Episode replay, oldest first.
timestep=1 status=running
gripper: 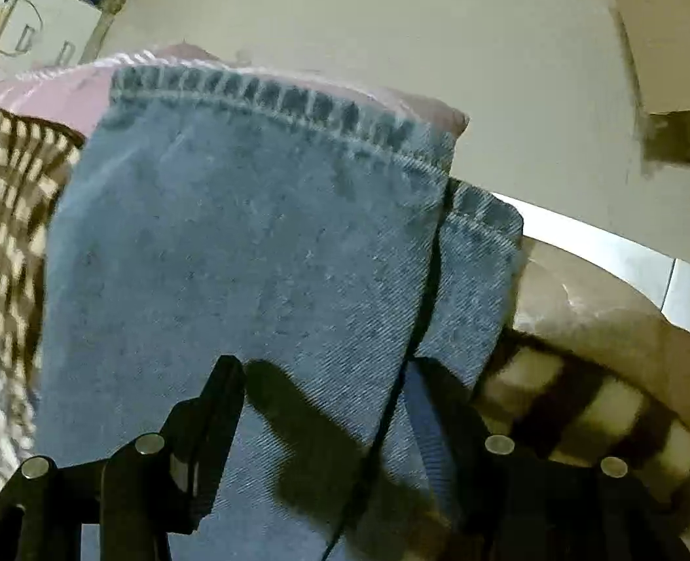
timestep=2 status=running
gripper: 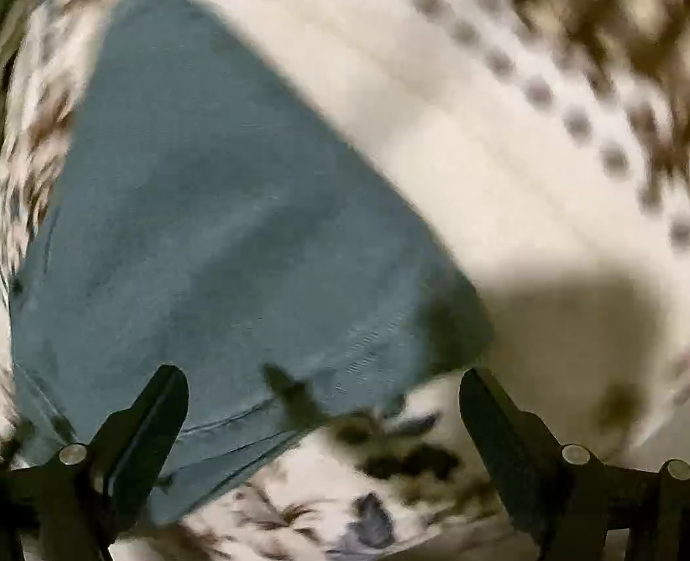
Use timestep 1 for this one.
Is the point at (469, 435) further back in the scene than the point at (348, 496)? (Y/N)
N
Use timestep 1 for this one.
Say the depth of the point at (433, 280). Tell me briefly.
Looks like 0.099 meters.
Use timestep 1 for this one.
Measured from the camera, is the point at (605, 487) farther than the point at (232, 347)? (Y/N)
N
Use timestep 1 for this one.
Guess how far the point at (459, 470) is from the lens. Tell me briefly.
The depth is 0.068 meters.
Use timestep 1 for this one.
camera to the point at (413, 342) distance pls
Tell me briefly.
I'd estimate 0.100 meters.
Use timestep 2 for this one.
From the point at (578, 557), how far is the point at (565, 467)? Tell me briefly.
Looks like 0.024 meters.
